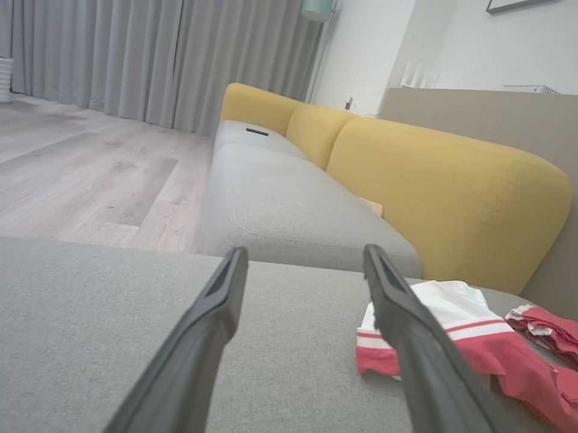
Question: If I'm looking through this camera, how far away is pixel x=155, y=145?
Answer: 250.2 cm

Question: If I'm looking through this camera, how far away is pixel x=73, y=370?
Answer: 22.4 cm

Question: If I'm looking through this camera, how far away is pixel x=117, y=56?
Answer: 311.1 cm

